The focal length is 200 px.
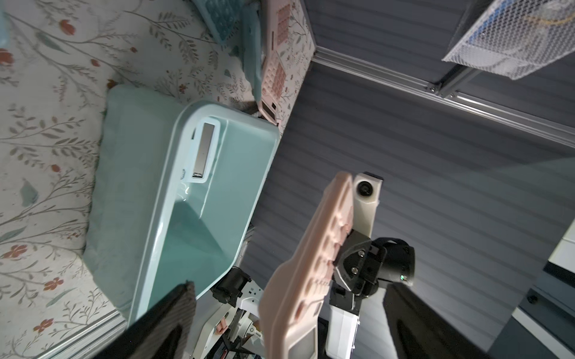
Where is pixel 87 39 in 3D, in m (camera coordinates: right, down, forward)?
(-0.199, -0.131, 0.201)

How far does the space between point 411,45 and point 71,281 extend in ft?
2.722

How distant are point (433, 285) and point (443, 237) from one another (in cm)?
16.5

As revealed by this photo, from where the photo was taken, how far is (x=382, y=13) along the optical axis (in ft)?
1.570

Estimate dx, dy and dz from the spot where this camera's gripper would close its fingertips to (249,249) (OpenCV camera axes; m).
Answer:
(-0.173, 0.251, 0.825)

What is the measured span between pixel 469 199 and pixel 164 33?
2.931 ft

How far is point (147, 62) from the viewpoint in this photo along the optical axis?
0.257 meters

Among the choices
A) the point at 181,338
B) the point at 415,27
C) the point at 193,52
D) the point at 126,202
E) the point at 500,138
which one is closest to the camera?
the point at 181,338

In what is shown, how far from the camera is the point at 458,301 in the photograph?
684mm

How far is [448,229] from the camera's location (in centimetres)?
68.6

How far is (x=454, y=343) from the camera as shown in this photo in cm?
6.1

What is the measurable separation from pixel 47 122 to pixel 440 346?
0.332 m

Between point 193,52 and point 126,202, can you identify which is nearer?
point 126,202

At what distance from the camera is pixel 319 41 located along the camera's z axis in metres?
0.723

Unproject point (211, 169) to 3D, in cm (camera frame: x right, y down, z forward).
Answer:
(-14.9, -1.9, 39.7)

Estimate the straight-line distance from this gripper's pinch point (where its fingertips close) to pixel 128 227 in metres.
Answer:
0.206

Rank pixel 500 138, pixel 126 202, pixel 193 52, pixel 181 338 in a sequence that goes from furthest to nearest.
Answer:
pixel 500 138 > pixel 193 52 > pixel 126 202 > pixel 181 338

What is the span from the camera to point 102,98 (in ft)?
0.760

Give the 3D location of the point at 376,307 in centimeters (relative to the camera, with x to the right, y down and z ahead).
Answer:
(34.0, 45.5, 76.4)

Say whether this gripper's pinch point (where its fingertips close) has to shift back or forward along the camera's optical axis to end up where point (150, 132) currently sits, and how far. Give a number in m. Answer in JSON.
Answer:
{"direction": "forward", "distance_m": 0.098}

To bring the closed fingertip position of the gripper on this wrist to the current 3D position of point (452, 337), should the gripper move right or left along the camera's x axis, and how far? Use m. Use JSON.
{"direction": "right", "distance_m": 0.051}

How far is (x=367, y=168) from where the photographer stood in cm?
75.5

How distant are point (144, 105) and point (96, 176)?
0.125m

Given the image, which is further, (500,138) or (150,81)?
(500,138)

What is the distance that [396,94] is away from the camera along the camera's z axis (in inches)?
28.20

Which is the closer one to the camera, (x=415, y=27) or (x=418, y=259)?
(x=415, y=27)

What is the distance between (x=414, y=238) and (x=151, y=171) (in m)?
0.809
